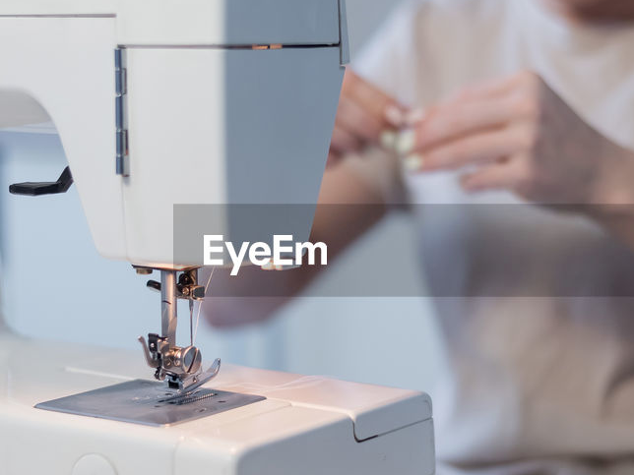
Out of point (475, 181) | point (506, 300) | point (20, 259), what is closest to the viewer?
point (475, 181)

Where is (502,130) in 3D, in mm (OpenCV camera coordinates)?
(170, -98, 1134)

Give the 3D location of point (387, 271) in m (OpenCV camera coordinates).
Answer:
(0.17, 0.08, 2.96)

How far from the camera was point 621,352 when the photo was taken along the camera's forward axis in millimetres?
1373

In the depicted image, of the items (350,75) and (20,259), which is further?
(20,259)

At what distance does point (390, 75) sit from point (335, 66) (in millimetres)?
882

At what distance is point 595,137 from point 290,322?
1.82m

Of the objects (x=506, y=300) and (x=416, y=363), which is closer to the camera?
(x=506, y=300)

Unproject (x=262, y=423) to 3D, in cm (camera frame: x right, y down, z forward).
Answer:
(-3, 11, 71)

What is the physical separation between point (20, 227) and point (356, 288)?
0.89 metres

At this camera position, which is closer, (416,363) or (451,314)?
(451,314)

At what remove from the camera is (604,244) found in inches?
56.5

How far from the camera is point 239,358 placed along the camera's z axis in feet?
9.03

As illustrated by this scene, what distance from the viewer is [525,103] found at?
112cm

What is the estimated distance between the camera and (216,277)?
155 centimetres

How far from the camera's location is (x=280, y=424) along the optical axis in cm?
71

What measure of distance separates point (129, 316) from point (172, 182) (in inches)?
65.2

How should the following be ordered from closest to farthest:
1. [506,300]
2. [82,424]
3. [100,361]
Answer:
[82,424] → [100,361] → [506,300]

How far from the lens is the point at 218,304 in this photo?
1.57 metres

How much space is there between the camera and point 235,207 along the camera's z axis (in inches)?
27.7

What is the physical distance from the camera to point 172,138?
2.33ft

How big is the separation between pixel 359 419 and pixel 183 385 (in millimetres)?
117

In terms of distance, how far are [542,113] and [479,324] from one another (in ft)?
1.36
